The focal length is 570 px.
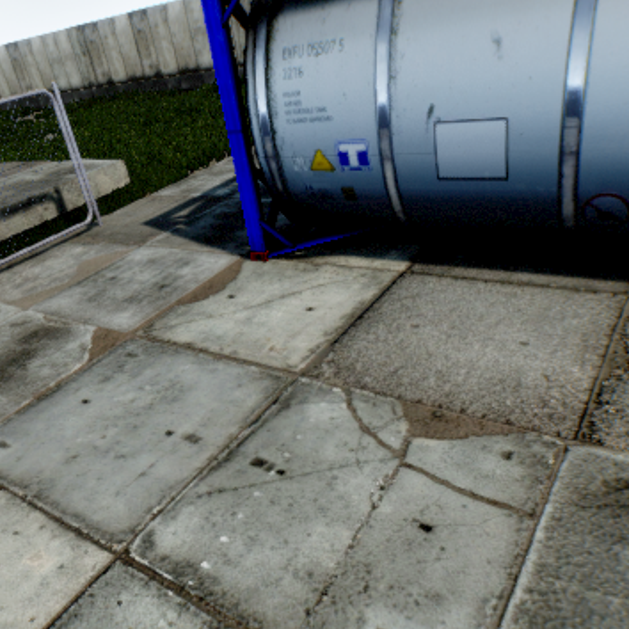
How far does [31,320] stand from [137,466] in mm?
3349

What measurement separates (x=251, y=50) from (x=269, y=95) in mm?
473

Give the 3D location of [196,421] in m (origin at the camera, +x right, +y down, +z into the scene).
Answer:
(-0.92, 0.83, 4.21)

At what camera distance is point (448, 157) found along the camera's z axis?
5203mm

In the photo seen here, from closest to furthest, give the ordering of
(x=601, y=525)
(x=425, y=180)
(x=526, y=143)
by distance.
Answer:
(x=601, y=525) → (x=526, y=143) → (x=425, y=180)

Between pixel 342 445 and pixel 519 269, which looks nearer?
pixel 342 445

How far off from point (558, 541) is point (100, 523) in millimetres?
2626

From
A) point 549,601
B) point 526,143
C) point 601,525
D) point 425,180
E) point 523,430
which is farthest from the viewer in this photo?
point 425,180

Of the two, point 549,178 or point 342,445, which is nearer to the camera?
point 342,445

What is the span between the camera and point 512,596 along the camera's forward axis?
2725mm

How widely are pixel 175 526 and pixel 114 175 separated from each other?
957 centimetres

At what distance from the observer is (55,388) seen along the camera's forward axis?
4902mm

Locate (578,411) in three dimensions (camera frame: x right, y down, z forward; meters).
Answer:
(1.67, 0.64, 3.84)

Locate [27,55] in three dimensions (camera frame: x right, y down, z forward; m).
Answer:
(-16.74, -14.90, 32.27)

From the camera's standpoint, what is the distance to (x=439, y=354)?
15.1ft

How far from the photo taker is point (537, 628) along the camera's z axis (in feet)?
8.46

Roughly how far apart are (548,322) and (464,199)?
4.49 ft

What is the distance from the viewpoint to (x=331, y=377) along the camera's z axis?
14.8 ft

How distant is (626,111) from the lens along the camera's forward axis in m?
4.40

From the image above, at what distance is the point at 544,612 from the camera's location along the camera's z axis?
264 centimetres

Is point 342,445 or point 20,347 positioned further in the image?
point 20,347

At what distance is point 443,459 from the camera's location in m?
3.58

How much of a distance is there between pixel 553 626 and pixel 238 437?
2.19m
